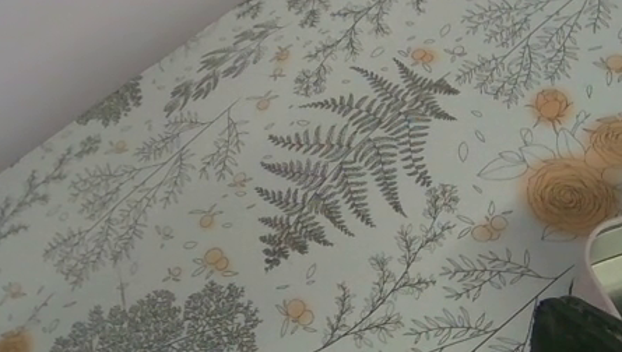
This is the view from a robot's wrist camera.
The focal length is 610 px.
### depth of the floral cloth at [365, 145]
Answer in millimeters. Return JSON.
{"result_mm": 372}

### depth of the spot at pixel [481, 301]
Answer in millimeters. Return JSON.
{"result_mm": 315}

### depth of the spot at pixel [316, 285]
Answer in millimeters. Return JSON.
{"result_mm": 337}

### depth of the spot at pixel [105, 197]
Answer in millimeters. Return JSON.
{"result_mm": 398}

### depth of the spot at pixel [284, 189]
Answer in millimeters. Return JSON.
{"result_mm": 370}

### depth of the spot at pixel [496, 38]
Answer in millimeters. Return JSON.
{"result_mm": 387}

